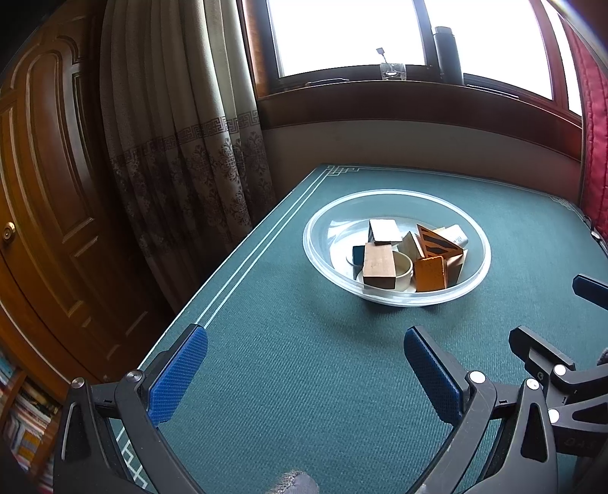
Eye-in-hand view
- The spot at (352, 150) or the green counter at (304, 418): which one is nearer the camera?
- the green counter at (304, 418)
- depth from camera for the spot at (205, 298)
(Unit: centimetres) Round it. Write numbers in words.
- twenty-five centimetres
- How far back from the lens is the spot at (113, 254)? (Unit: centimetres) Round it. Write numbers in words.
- seventy-seven centimetres
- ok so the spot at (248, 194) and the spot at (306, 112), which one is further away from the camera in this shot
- the spot at (248, 194)
